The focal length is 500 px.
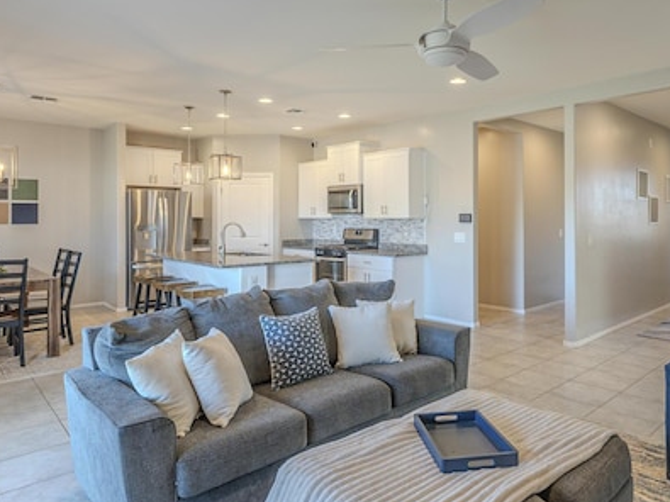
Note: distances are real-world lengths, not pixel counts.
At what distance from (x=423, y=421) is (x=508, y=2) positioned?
1.95 metres

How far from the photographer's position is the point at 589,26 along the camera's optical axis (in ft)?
10.6

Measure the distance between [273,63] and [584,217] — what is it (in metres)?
3.60

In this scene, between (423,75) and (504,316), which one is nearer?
(423,75)

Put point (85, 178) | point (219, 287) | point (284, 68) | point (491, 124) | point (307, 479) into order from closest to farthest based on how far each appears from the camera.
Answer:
point (307, 479) < point (284, 68) < point (219, 287) < point (491, 124) < point (85, 178)

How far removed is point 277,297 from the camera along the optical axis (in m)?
3.28

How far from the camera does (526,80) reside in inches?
182

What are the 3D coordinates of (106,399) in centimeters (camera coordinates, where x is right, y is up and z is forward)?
(-96, -62, 232)

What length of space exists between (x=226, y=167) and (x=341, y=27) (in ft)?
7.82

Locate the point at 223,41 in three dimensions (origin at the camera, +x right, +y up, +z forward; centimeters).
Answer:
(-84, 160, 379)

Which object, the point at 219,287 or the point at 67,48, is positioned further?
the point at 219,287

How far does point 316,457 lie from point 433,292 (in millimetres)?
4782

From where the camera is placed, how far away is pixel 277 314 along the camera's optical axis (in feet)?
10.5

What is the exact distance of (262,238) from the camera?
8200mm

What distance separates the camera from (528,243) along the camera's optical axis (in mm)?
7143

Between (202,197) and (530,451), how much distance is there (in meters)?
7.42

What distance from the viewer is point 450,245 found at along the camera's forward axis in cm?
631

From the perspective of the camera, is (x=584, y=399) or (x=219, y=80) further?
(x=219, y=80)

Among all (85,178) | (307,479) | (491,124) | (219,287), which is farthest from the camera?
(85,178)

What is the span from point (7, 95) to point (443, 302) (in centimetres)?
560

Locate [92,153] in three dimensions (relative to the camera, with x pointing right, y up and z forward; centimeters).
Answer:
(-364, 151, 792)

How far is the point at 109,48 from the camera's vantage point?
401cm

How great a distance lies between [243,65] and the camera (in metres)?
4.39
